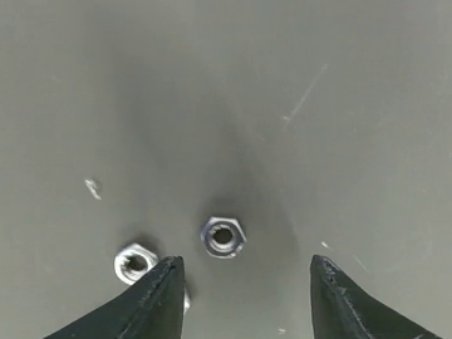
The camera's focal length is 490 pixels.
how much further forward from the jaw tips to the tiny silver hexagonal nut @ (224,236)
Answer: 1.5 cm
